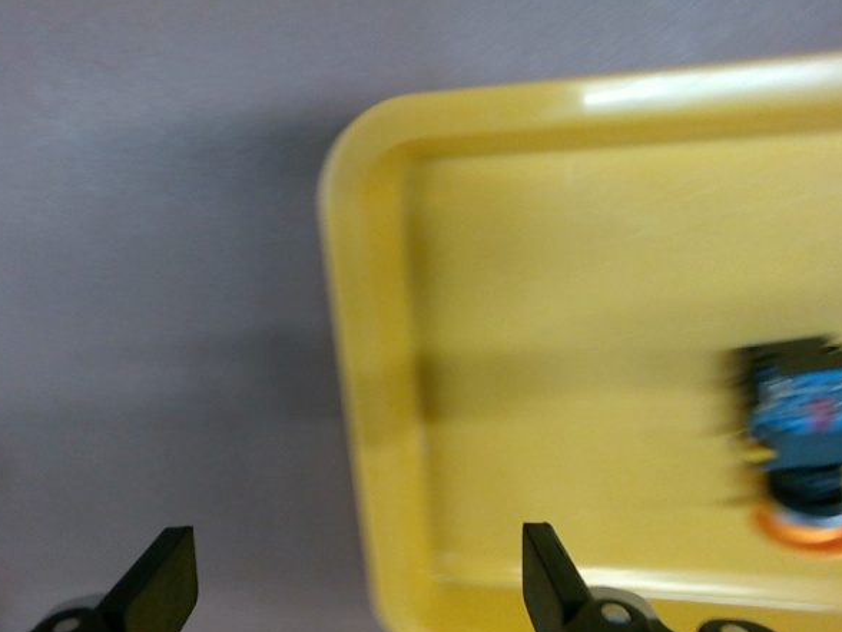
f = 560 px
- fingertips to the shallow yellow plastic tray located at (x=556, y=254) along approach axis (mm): 66
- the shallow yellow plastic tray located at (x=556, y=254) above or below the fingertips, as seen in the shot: above
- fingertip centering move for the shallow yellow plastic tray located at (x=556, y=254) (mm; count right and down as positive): [75, -83]
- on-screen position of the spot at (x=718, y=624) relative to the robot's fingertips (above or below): below
